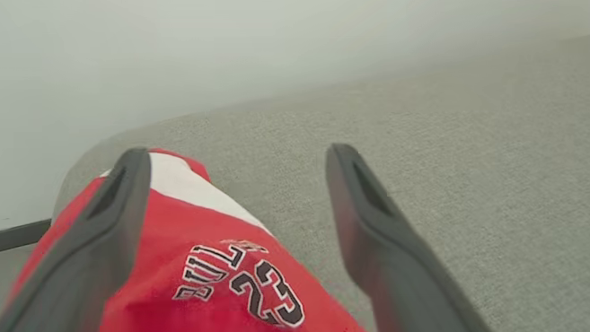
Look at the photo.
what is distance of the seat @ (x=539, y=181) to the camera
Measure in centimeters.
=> Roughly 37.3 centimeters.
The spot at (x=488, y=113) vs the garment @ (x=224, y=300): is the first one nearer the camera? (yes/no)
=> No.
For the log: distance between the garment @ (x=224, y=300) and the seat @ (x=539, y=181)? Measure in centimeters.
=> Roughly 28.4 centimeters.
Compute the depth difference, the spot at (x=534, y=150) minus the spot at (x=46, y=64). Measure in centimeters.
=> Roughly -19.4 centimeters.
